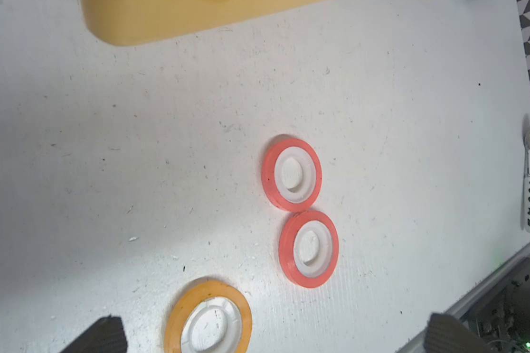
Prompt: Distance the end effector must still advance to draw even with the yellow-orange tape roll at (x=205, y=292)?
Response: Approximately 75 mm.

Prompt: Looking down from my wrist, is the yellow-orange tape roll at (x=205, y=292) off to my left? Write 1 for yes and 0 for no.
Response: 1

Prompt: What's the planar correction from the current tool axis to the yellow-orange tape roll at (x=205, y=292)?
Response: 28 mm to the left / 84 mm down.

